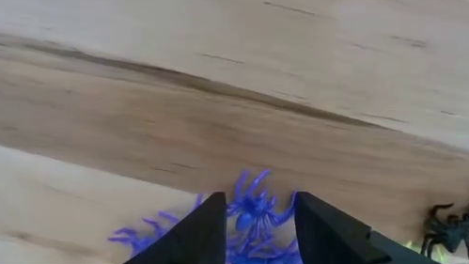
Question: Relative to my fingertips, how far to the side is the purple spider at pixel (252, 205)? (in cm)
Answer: left 0.5 centimeters

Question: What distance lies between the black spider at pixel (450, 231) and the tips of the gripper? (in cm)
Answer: 6.8 centimeters

